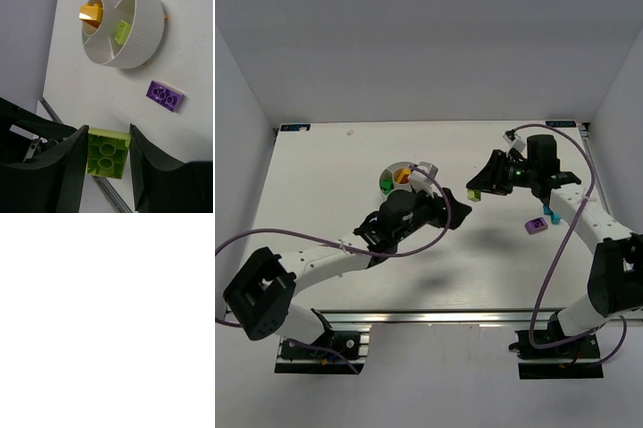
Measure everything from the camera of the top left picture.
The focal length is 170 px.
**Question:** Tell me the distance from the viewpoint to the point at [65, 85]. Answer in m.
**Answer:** 0.636

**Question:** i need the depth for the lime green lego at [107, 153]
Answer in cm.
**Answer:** 13.9

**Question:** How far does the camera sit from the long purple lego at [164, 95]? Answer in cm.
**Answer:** 30.1

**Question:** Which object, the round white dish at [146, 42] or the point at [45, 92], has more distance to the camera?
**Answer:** point at [45, 92]

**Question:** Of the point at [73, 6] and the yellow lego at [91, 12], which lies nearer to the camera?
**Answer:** yellow lego at [91, 12]

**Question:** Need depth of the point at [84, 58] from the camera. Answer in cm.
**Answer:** 53.1

